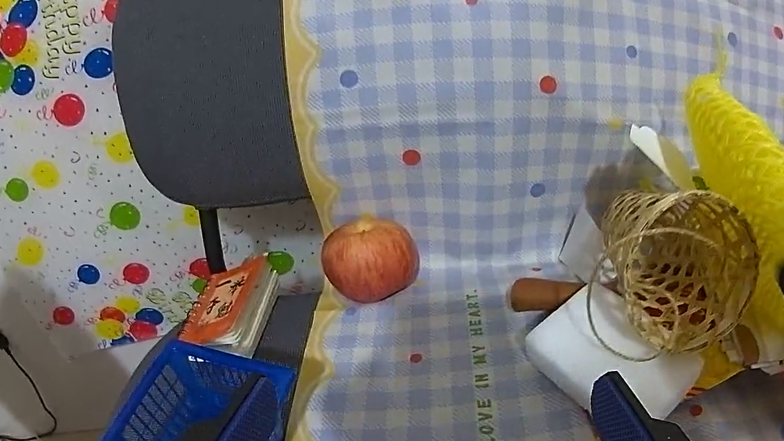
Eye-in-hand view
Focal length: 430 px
The side of the image the red apple at (372, 258) must move toward to reach the blue plastic basket at (191, 383) is the left.
Looking at the image, the blue plastic basket at (191, 383) is positioned relative to the red apple at (372, 258) in this vertical direction: down.
